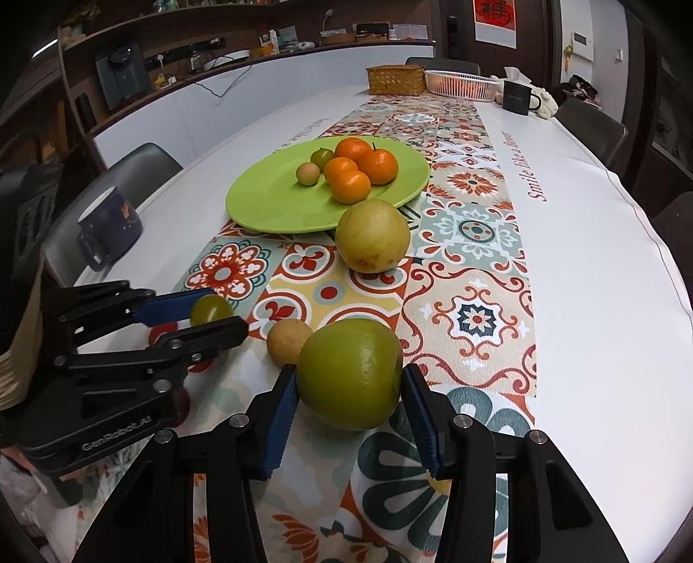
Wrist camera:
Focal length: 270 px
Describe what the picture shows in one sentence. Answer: A black gripper holds a round fruit over a long white table with a patterned runner, where more fruit sits on and near a plate, while a second gripper holds a small fruit at the left.
Please identify which of the chair seen at (x=143, y=163) and the larger green fruit seen at (x=351, y=375) is nearest the camera. Answer: The larger green fruit.
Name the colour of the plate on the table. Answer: Bright lime green
